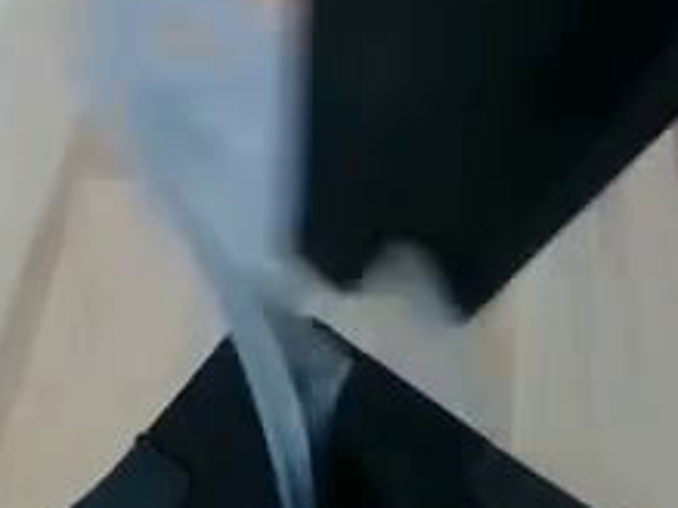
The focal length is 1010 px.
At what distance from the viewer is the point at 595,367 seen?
11.21 inches

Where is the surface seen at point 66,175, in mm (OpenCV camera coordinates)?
(-85, -25, 303)

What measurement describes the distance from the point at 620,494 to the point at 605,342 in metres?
0.041

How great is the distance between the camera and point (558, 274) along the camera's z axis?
0.298 meters

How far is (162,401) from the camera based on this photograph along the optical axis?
271 millimetres

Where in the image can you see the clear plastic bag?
(196, 165)

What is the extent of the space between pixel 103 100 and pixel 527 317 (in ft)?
0.481

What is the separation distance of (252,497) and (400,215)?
0.048m

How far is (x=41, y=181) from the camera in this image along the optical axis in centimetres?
30.2

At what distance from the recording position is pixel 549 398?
280mm

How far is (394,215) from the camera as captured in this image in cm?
11.0

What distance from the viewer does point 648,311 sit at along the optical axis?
11.58 inches

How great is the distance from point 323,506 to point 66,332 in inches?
8.30

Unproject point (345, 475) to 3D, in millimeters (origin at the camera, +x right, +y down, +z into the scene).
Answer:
(0, 16, 75)

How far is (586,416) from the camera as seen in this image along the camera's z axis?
27.8cm
